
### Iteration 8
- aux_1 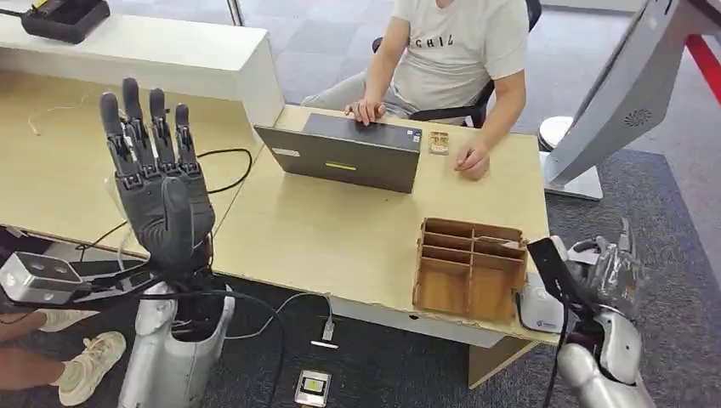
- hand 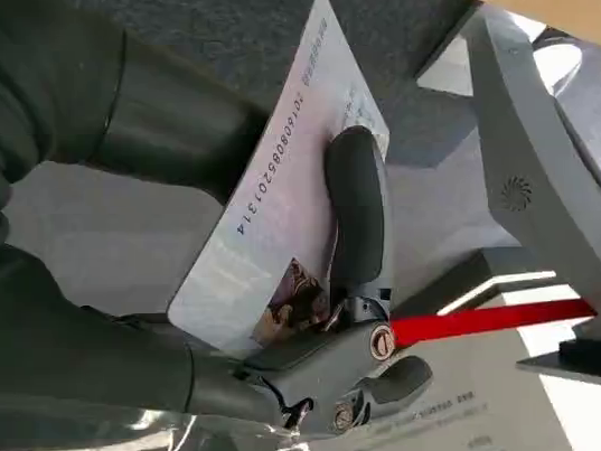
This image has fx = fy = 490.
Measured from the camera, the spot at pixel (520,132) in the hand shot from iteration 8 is 124 centimeters away.

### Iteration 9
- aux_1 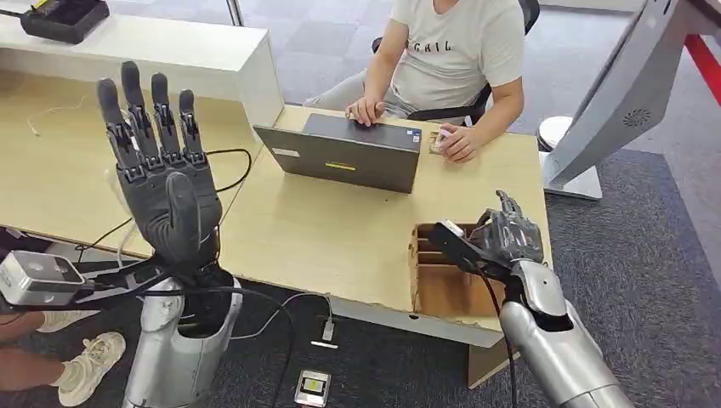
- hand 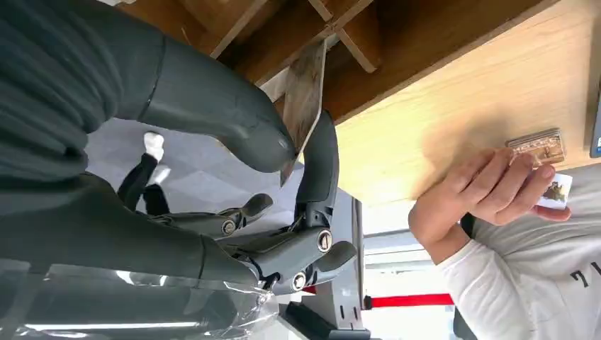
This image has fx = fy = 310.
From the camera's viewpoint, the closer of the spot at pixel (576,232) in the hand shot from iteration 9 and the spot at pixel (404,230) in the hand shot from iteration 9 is the spot at pixel (576,232) in the hand shot from iteration 9.
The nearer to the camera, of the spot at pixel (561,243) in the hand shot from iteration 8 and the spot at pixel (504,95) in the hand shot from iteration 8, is the spot at pixel (561,243) in the hand shot from iteration 8.
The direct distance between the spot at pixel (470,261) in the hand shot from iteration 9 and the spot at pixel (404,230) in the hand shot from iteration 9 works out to 325 centimeters.
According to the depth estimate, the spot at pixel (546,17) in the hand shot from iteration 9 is 26 centimeters from the camera.
